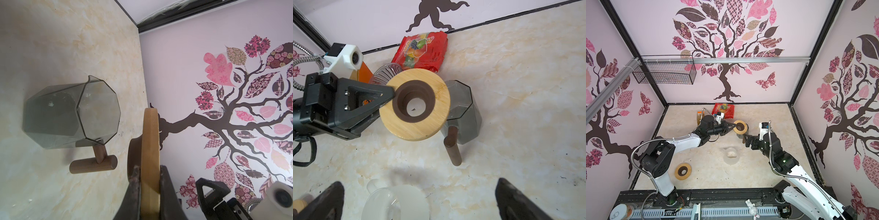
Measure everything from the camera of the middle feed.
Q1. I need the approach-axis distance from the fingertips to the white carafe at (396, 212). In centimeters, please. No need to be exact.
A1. Roughly 12 centimetres

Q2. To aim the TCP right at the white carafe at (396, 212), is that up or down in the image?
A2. Down

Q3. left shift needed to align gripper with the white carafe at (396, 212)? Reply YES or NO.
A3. YES

